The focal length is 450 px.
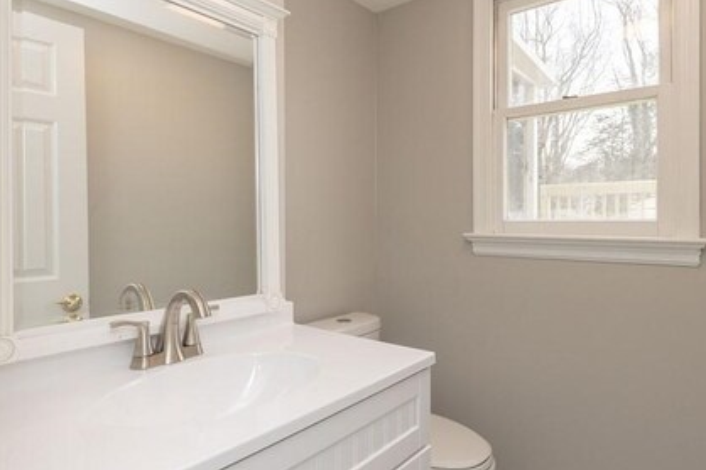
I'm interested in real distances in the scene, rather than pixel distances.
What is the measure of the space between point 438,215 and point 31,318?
1.50 meters

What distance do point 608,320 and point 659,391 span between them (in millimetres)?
262

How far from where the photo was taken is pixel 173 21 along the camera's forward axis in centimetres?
117

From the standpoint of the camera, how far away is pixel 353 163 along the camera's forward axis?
6.79 ft

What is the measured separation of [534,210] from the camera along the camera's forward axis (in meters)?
1.79

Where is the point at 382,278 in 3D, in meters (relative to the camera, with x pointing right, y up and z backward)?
(0.15, -0.20, -2.20)

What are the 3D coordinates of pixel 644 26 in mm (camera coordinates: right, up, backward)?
(1039, 744, -1523)

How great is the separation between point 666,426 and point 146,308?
5.39 feet

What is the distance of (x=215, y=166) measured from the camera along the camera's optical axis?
50.7 inches

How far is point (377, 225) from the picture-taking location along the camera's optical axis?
221cm

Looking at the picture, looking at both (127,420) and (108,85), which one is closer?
(127,420)

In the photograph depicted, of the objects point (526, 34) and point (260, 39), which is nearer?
point (260, 39)

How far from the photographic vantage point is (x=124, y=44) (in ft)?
3.60

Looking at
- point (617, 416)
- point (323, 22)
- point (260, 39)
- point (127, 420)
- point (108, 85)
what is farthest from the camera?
point (323, 22)

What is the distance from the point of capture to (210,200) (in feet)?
4.21

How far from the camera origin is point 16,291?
3.03 ft

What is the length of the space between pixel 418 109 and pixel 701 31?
1063 mm

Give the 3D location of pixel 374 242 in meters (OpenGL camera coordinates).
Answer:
(0.11, -0.03, -2.20)

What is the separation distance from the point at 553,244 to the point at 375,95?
1.09 metres

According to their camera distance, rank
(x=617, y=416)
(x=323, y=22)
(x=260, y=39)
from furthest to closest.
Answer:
(x=323, y=22), (x=617, y=416), (x=260, y=39)

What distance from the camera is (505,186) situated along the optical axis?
1854mm

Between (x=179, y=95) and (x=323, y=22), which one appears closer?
(x=179, y=95)

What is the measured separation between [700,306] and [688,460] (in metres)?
0.50
